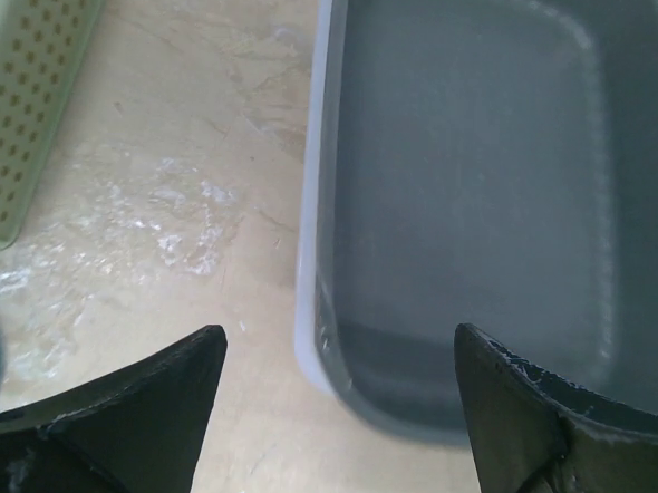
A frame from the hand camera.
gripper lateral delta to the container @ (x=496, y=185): right: 11.2 centimeters
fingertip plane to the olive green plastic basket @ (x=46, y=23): 21.9 centimeters
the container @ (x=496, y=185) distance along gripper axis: 18.3 centimeters
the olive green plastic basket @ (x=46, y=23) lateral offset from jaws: left: 19.4 centimeters
